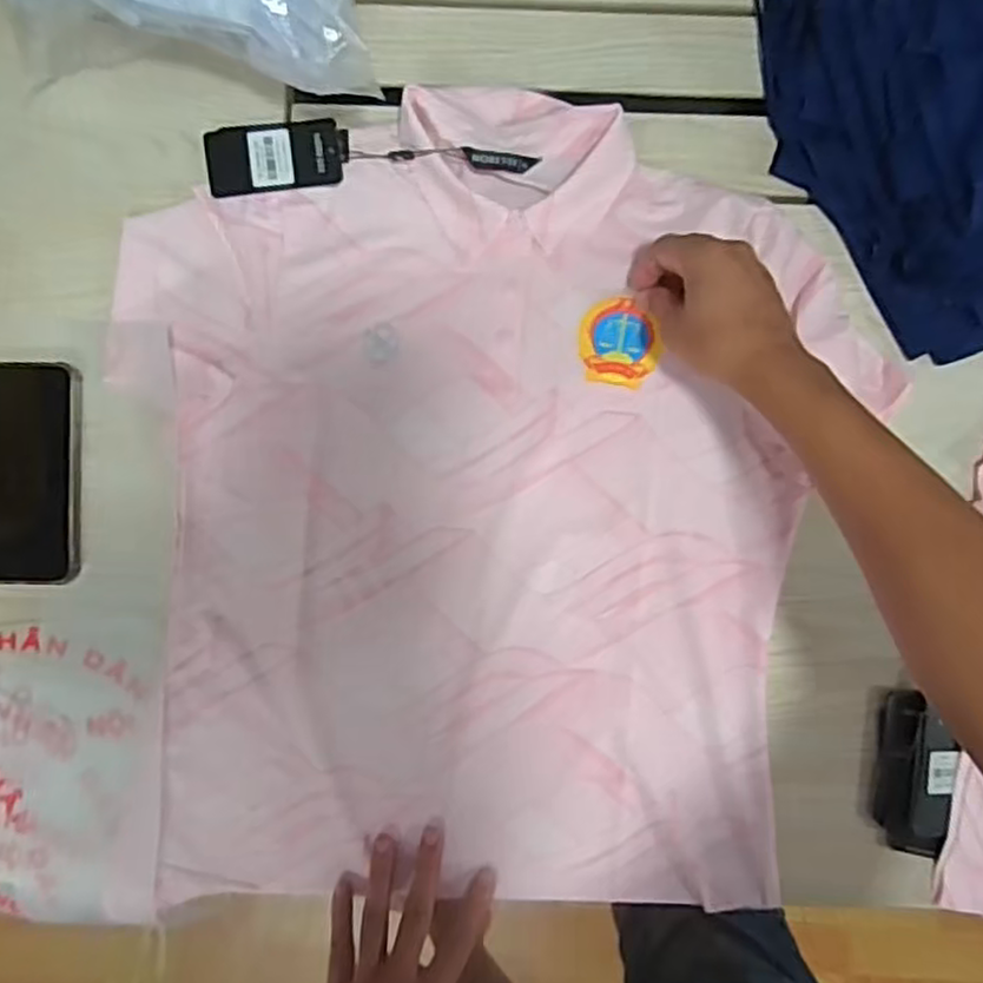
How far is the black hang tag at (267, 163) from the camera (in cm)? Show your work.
Edges: (205, 165), (349, 147)
Real span ≈ 10.8 cm
Span in pixels = sqrt((349 - 205)^2 + (165 - 147)^2) = 145 px
Focal length ≈ 780 px
Depth = focal length * real span / span in pixels = 780 * 10.8 / 145 = 58.1 cm
